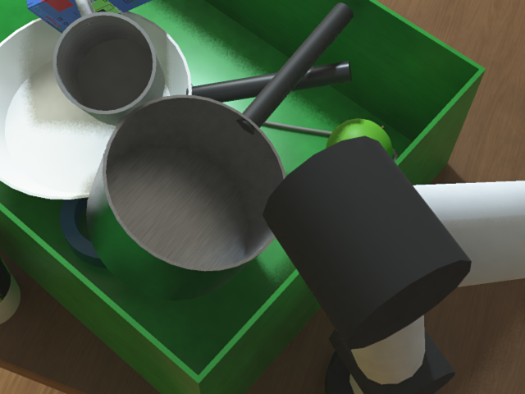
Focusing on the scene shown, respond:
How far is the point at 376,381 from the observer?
0.670m

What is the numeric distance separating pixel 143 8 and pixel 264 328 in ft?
1.653

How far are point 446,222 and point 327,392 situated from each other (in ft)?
1.278

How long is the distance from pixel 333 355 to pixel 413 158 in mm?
201

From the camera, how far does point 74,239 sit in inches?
33.06

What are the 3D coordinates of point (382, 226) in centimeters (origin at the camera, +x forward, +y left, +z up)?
(39.3, -5.8, -1.4)

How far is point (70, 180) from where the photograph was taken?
868 millimetres

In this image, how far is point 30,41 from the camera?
0.918 metres

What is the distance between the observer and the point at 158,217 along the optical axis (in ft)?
2.603

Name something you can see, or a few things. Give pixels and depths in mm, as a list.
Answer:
- mug (107, 65): 811 mm

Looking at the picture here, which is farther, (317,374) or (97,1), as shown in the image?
(97,1)

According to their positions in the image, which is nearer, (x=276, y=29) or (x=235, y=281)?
(x=235, y=281)

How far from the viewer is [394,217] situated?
1.296 feet

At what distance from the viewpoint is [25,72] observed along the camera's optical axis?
92.6 centimetres

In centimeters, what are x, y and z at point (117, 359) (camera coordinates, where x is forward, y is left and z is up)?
(80.7, 14.3, -16.0)

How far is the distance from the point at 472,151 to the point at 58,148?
0.461m

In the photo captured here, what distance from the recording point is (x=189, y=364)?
0.802 metres

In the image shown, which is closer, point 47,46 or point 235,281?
point 235,281
